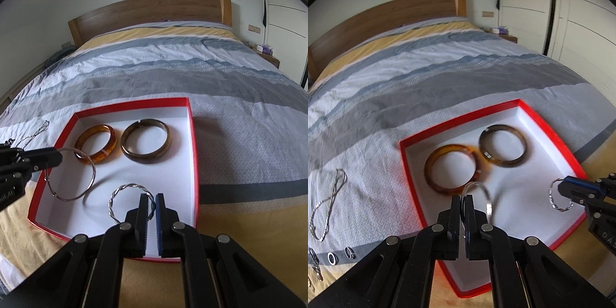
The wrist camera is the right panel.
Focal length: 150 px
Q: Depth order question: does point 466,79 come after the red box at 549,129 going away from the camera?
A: yes
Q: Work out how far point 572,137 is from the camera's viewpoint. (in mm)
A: It's about 216 mm away.
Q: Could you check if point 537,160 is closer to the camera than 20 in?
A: yes
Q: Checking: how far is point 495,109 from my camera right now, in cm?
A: I'd estimate 21.9 cm.
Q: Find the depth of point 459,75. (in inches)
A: Point 459,75 sits about 13.4 in away.
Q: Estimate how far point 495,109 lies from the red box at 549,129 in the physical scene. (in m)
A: 0.088 m or so.
